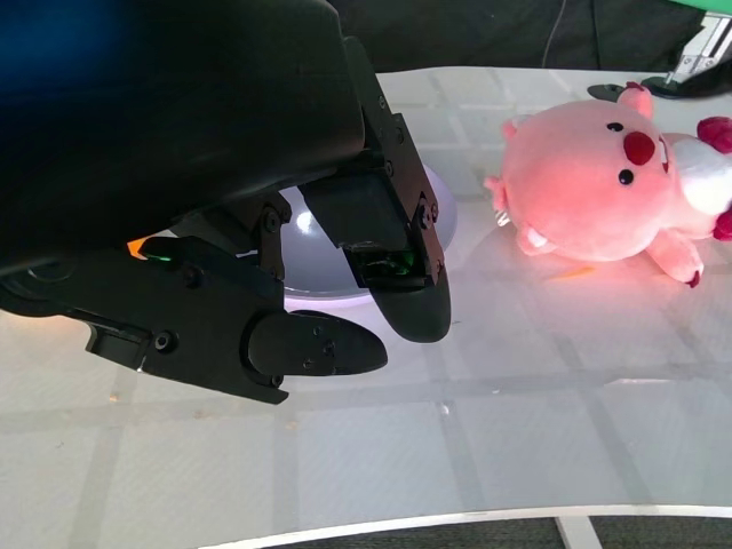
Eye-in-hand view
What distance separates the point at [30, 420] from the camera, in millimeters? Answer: 230 mm
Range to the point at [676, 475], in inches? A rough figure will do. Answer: 9 in
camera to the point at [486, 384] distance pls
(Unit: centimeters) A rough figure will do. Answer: 26 cm
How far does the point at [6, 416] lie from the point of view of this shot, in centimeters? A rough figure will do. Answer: 23 cm
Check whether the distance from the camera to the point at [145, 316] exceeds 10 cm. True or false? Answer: false
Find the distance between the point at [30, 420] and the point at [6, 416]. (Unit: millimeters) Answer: 12 mm
